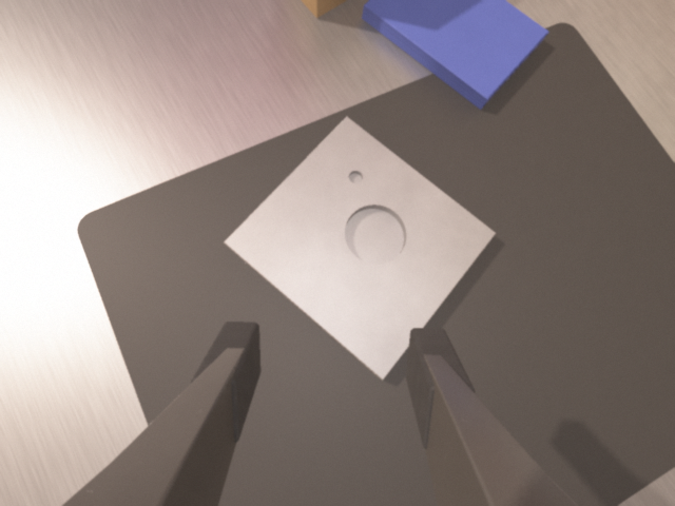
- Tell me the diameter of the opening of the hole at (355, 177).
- 8 millimetres
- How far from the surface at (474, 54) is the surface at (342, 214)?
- 134 millimetres
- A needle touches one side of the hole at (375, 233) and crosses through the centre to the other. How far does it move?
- 33 millimetres
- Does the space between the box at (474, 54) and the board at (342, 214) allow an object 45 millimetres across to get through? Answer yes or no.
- Yes
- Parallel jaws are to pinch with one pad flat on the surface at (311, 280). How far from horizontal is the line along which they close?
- 90 degrees
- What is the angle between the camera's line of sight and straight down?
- 15 degrees
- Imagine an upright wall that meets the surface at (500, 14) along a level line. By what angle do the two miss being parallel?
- 90 degrees
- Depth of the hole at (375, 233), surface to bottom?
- 6 millimetres
